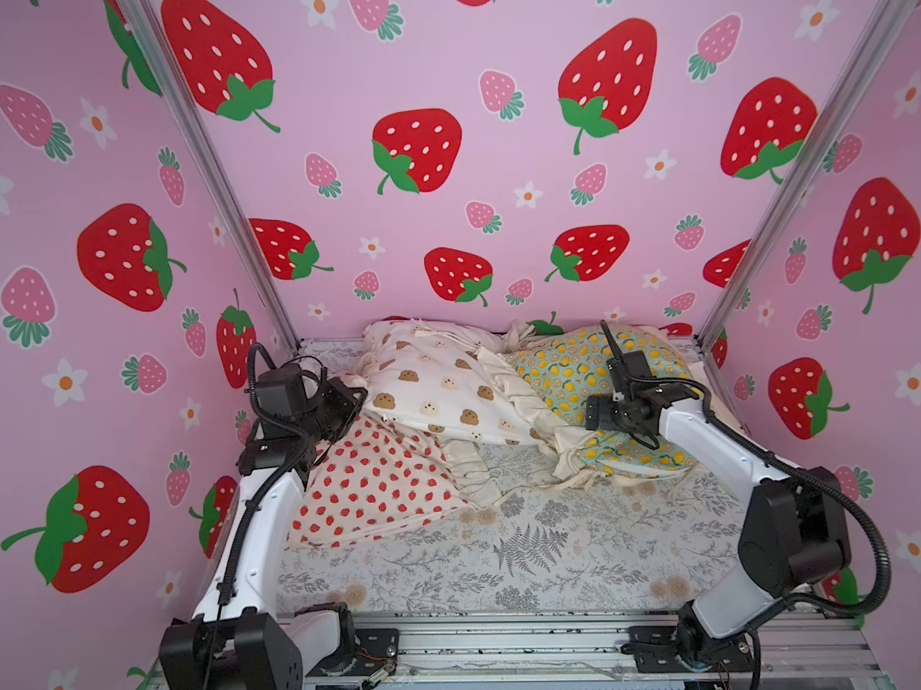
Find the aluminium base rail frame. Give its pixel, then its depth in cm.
(589, 651), 76.9 cm
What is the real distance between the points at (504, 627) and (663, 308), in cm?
91.4
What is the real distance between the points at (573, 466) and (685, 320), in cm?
62.1
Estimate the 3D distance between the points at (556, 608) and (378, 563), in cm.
35.3
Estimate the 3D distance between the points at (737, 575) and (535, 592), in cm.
37.9
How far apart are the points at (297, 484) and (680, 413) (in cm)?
52.3
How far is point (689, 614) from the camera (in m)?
0.67
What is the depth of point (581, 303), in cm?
119.9
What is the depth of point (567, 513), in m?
0.92
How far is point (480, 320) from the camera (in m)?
1.24
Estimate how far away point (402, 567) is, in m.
0.85
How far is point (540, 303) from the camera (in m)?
1.20
